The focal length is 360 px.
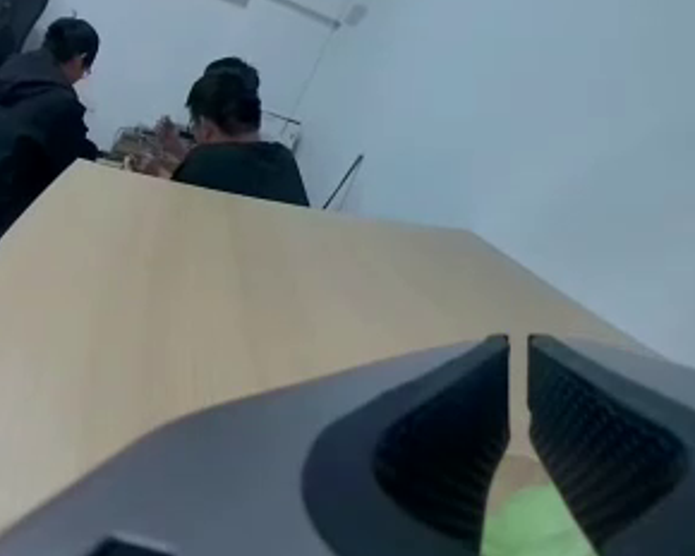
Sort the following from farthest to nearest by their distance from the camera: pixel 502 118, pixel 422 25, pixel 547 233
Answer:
pixel 422 25, pixel 502 118, pixel 547 233

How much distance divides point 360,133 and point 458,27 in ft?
2.707

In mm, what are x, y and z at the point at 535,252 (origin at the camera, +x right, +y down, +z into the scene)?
(474, -45, 865)

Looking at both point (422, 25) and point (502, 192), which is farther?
point (422, 25)

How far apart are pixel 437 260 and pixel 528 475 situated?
1.735 feet

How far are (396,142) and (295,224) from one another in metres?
0.954

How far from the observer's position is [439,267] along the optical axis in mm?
766

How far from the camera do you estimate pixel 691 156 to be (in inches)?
18.42

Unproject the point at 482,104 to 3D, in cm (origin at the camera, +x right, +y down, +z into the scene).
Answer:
(41.8, -56.7, 104.9)

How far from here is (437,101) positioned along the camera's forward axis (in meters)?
1.285

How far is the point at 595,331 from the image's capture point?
626 mm

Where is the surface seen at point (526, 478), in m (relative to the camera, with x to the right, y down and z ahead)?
(0.151, 0.207, 0.329)

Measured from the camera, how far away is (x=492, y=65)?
100.7 centimetres

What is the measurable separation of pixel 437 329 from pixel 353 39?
92.98 inches

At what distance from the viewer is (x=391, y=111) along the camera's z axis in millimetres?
1615

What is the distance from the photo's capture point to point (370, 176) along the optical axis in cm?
175.3

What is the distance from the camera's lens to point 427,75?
4.459 ft

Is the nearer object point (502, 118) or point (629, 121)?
point (629, 121)

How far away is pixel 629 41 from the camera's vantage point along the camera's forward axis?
0.555 metres

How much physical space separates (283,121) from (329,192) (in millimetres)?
881

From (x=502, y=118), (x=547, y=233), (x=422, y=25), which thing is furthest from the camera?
(x=422, y=25)

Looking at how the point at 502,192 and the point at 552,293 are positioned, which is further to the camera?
the point at 502,192

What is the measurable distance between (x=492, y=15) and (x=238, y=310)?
49.27 inches
